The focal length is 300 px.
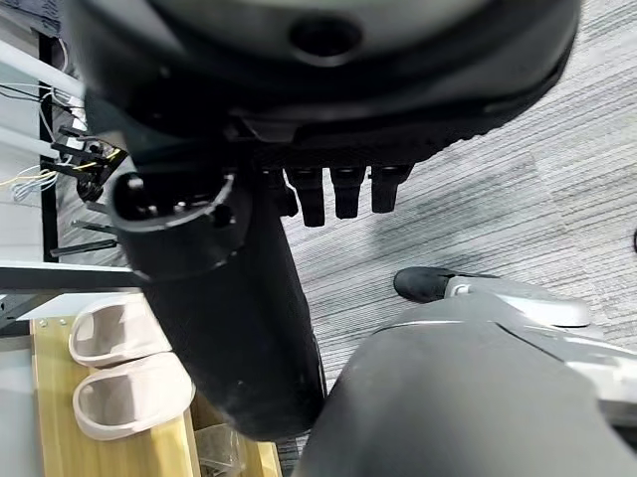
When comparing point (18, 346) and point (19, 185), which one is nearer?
point (18, 346)

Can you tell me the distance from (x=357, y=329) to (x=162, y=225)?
0.629 metres

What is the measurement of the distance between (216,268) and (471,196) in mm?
615

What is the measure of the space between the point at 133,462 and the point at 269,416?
0.529m

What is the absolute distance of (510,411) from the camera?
90mm

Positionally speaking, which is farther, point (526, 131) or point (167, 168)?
point (526, 131)

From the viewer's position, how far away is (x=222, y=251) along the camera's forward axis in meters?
0.069

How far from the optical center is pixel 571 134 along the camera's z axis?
0.532 m

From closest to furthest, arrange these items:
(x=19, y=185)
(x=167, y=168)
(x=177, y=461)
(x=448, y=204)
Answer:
(x=167, y=168) → (x=177, y=461) → (x=448, y=204) → (x=19, y=185)

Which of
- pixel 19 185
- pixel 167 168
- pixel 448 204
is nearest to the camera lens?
pixel 167 168

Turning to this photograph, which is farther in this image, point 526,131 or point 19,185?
point 19,185

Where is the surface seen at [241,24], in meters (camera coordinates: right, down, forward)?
(-0.010, -0.031, 0.042)

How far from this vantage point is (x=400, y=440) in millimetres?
90

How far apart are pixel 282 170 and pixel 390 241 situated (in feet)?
1.912

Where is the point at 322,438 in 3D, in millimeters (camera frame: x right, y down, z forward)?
(2, 63, 98)

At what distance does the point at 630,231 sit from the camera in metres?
0.486

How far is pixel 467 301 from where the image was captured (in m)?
0.141

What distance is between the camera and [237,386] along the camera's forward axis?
3.54 inches

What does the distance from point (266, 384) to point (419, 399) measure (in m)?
0.052

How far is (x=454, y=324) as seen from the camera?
103mm

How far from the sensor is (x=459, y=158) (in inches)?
23.60

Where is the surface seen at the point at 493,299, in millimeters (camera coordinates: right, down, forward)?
(84, 25, 143)

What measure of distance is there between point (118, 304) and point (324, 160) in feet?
1.693
